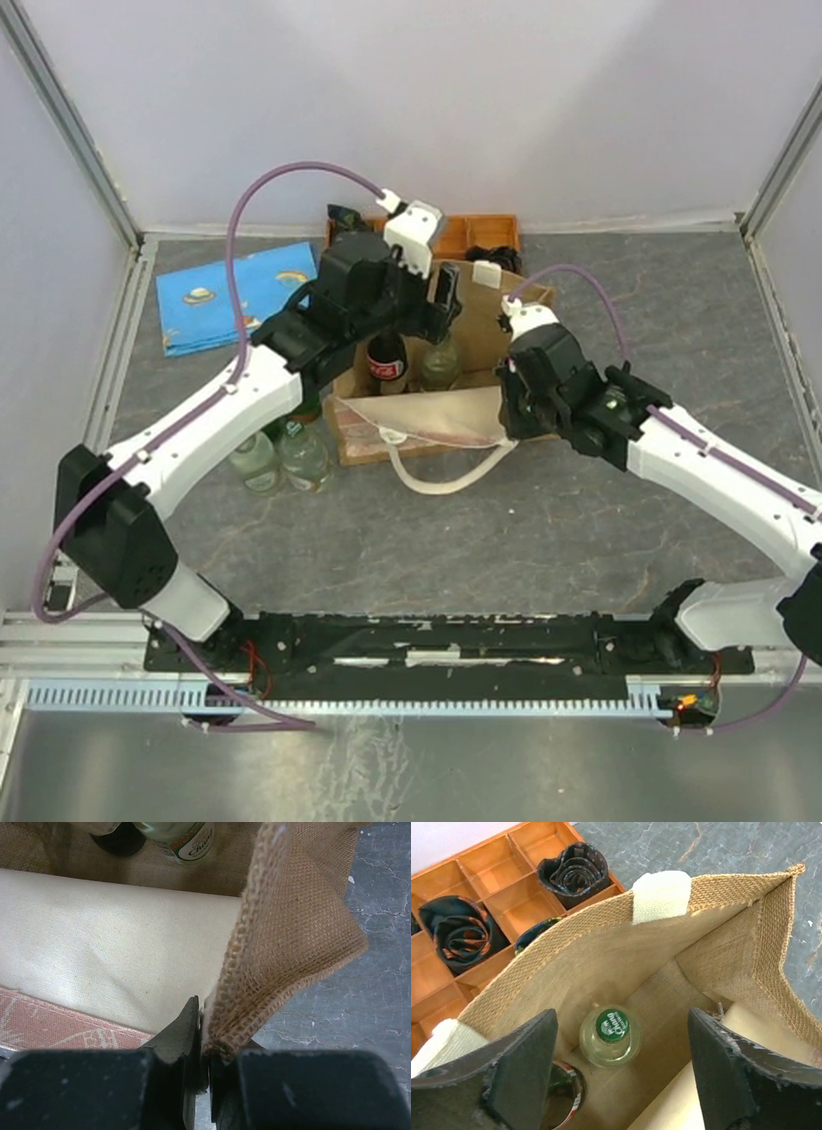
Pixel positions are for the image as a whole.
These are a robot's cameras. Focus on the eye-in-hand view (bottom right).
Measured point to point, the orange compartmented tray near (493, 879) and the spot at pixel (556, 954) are 34.3 cm apart.
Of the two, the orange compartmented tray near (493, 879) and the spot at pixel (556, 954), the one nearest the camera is the spot at pixel (556, 954).
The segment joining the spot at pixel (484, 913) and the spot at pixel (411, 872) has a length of 14.8 cm.
